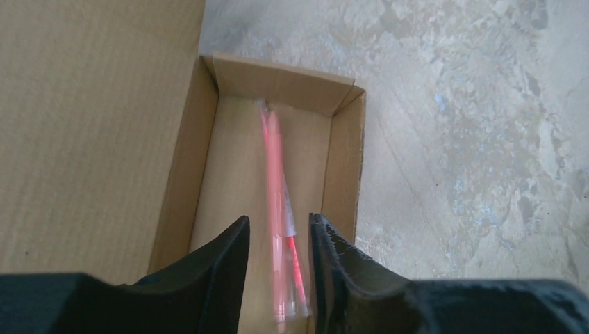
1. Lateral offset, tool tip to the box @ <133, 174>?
left 7.4 centimeters
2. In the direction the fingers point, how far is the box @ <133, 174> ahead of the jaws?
1.5 centimeters
